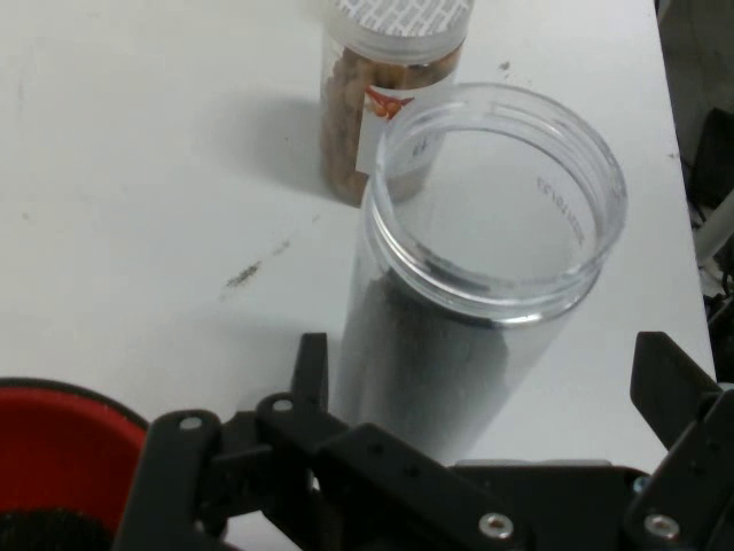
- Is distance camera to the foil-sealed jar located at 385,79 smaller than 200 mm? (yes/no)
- No.
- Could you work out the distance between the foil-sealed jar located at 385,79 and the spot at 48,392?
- 18.2 cm.
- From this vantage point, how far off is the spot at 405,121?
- 17.7 cm.
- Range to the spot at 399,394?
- 22.2 cm.
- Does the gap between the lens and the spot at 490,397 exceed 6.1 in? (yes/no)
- Yes.
